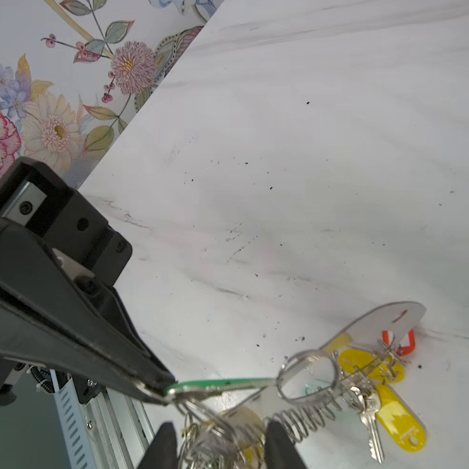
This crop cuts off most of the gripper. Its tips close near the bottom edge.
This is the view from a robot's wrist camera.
Where's the key @ (369, 399) relative to the claw, left or right?
Answer:
I'm going with right.
In the direction the gripper is pointing, how far off is the key @ (369, 399)?
Answer:
I'd say 11.7 cm.
what's the forward distance to the yellow tag @ (395, 417) from the fingertips along the tool axis
Answer:
Looks like 10.4 cm.
How far should you strafe to line up with the yellow tag @ (395, 417)?
Answer:
Just about 13.9 cm right.
